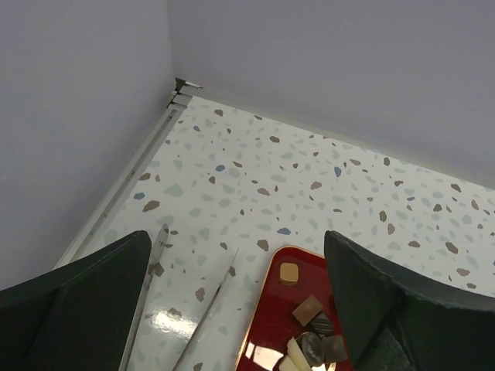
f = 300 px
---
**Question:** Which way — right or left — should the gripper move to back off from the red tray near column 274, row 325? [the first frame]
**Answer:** left

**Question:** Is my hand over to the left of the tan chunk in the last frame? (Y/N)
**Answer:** Y

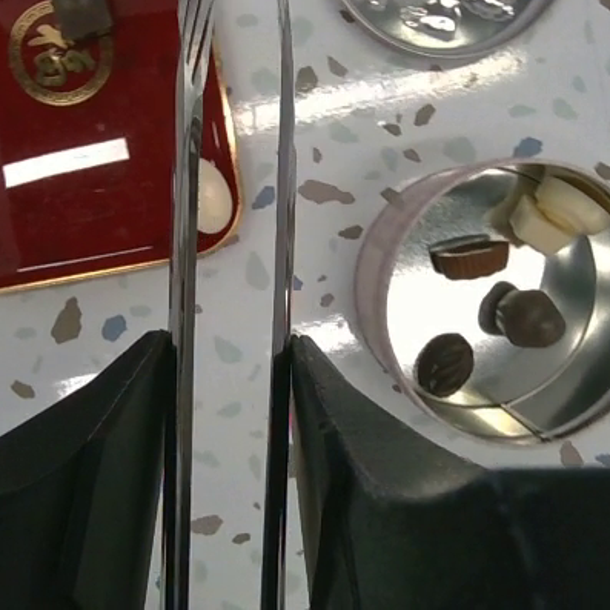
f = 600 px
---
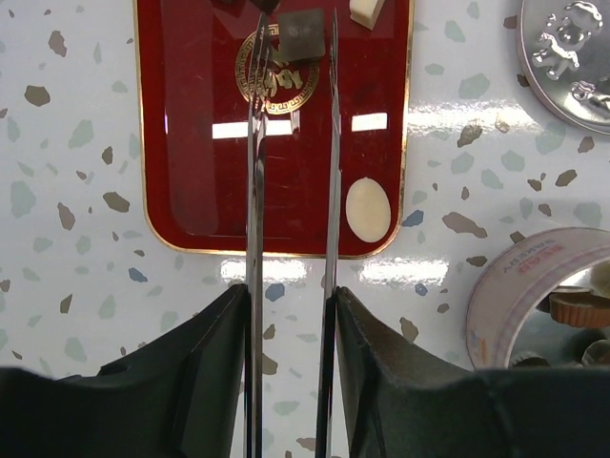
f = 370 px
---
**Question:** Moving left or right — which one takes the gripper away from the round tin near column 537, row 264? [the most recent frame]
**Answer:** left

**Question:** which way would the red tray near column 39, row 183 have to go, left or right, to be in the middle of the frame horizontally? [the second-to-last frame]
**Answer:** right

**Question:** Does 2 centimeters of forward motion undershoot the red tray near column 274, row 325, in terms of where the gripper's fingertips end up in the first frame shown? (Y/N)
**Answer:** Y

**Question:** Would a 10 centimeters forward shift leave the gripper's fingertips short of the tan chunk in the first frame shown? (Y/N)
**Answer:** N

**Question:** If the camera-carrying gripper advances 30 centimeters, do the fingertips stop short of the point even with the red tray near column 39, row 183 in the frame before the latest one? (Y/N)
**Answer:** N

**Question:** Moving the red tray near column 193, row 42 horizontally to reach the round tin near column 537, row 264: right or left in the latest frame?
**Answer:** right

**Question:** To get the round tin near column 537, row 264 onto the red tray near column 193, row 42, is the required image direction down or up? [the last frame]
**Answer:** up

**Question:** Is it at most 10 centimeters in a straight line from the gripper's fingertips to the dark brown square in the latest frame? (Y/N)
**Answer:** N

